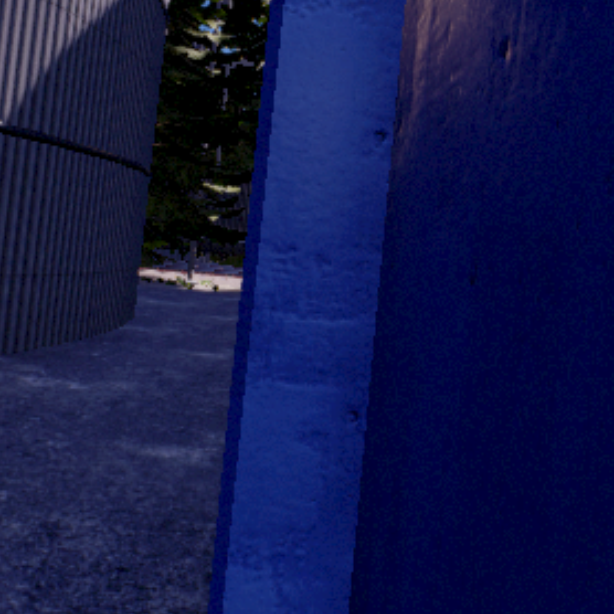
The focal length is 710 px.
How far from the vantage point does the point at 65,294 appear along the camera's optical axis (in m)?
10.2

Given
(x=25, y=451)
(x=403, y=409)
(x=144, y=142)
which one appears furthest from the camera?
(x=144, y=142)

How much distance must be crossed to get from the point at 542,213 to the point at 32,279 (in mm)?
9159

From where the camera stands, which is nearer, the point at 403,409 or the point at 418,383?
the point at 418,383

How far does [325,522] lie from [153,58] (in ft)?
37.3

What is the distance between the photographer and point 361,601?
2.50 meters

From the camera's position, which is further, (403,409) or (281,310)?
(281,310)

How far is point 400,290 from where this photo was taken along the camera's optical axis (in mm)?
2231

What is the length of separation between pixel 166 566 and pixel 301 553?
61.3 inches

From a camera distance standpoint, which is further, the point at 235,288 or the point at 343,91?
the point at 235,288

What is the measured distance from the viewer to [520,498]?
1.22 m

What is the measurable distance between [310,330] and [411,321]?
0.62 m

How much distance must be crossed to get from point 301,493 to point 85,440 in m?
3.79

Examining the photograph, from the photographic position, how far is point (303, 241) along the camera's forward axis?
2565 mm

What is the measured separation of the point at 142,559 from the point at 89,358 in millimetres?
5756

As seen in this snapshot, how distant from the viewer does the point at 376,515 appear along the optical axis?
92.6 inches

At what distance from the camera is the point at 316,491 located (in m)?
2.66

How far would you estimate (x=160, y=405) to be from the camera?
7.36m

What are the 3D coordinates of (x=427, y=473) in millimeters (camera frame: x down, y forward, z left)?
(395, 1790, -297)

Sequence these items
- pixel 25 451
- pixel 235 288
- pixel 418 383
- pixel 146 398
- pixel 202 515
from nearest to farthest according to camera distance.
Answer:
pixel 418 383 < pixel 202 515 < pixel 25 451 < pixel 146 398 < pixel 235 288

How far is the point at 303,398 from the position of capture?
8.61 feet

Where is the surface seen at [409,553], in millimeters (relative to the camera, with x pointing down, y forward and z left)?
(616, 1909, -267)

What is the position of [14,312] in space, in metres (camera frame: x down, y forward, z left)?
(0.01, 9.23, 3.71)
